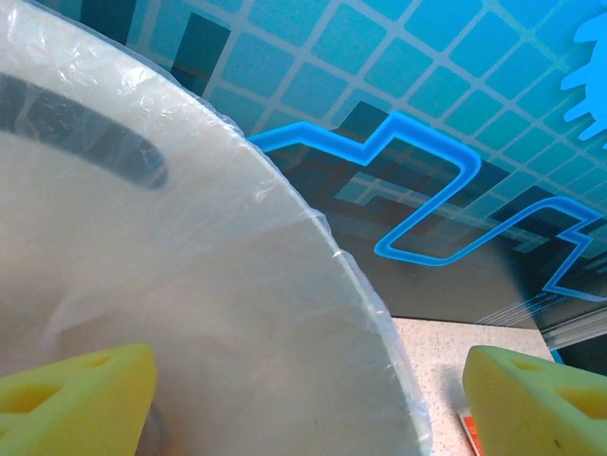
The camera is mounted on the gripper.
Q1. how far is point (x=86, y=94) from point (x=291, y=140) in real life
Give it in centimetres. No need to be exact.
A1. Best guess: 14 centimetres.

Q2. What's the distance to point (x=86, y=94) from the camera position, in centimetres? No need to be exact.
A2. 13 centimetres or so.

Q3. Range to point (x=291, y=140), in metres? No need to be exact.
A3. It's about 0.25 metres away.

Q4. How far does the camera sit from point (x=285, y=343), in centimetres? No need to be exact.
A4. Point (x=285, y=343) sits about 14 centimetres away.

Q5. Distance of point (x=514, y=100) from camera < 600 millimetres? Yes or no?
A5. yes

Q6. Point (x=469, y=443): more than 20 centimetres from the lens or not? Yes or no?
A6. yes

